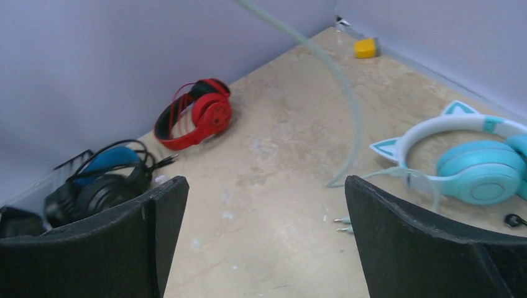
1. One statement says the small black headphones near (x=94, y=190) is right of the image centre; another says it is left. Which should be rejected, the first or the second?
The first
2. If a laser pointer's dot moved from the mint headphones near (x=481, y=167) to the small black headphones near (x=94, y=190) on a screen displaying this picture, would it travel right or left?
Left
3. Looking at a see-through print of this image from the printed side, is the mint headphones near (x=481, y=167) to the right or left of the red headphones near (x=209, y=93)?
Right
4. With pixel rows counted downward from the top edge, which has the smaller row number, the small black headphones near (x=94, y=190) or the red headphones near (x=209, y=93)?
The red headphones
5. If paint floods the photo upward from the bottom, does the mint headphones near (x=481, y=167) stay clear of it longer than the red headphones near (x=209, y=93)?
No
